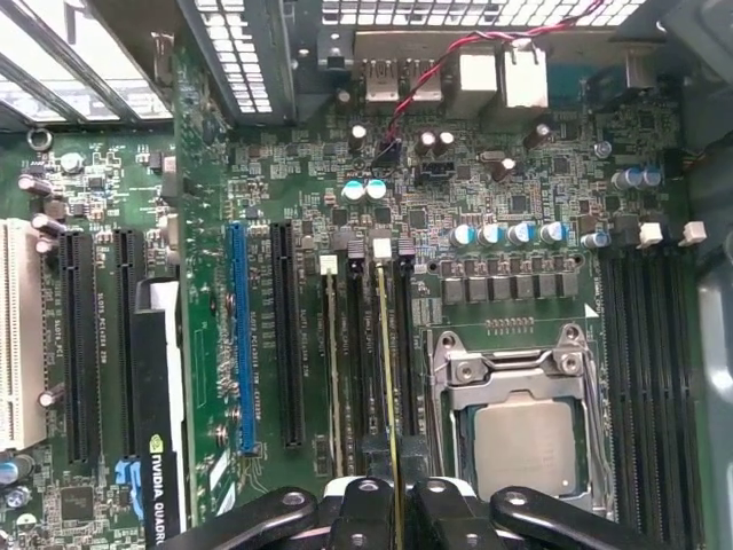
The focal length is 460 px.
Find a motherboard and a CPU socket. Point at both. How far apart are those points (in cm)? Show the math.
Motherboard: at (274, 195), depth ≈ 19.1 cm
CPU socket: at (520, 430), depth ≈ 19.0 cm
Gap in the image plane ≈ 14.3 cm
Depth gap = 19.1 - 19.0 = 0.1 cm
Straight-line distance = √(gap in the image plane² + depth gap²) = √(14.3² + 0.1²) = 14.3 cm
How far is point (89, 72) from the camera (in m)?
0.14
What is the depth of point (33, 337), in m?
0.17
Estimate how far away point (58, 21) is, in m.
0.12
